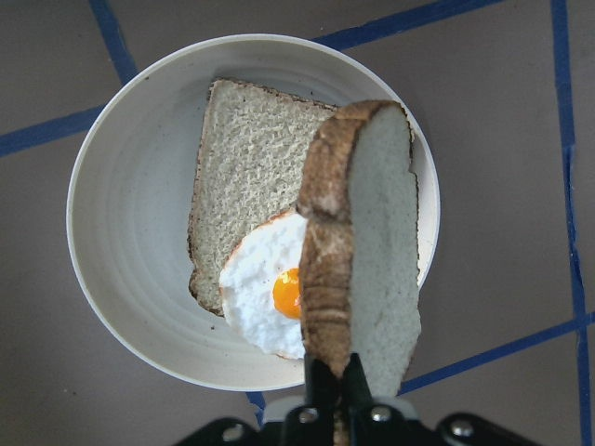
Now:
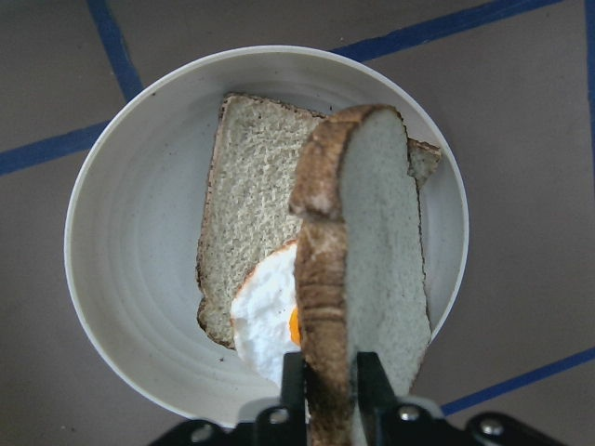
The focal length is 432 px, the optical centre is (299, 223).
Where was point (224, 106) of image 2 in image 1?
[211, 89]
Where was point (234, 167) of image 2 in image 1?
[221, 146]
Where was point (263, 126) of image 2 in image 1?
[247, 109]
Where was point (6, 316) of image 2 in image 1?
[13, 285]
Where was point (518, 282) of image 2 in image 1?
[491, 258]
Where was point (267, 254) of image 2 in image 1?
[253, 228]
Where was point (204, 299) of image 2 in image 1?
[196, 269]
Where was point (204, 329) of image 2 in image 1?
[196, 297]
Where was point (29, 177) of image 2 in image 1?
[34, 155]
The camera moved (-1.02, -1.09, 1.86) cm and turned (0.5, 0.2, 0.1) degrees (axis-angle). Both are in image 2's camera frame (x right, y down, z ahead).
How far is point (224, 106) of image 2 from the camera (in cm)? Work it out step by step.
Same point in image 1: (211, 89)
Lens distortion: small
With the camera's turn undone = (211, 89) rotated by (-0.5, -0.2, -0.1) degrees = (209, 93)
Parallax in x = 209 − 224 = -15 px
Pixels from centre = 209 − 299 = -90 px
Depth = (focal length × move right − pixels from centre × move ahead) / parallax = (432 × (-1.02) − (-90) × 1.86) / (-15) = (-440.64 − (-167.4)) / (-15) = -273.24 / (-15) = 18.2 cm
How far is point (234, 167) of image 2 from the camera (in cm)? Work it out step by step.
Same point in image 1: (221, 146)
Lens distortion: small
With the camera's turn undone = (221, 146) rotated by (-0.5, -0.2, -0.1) degrees = (219, 150)
Parallax in y = 150 − 167 = -17 px
Pixels from centre = 150 − 223 = -73 px
Depth = (focal length × move down − pixels from centre × move ahead) / parallax = (432 × (-1.09) − (-73) × 1.86) / (-17) = (-470.88 − (-135.78)) / (-17) = -335.1 / (-17) = 19.7 cm
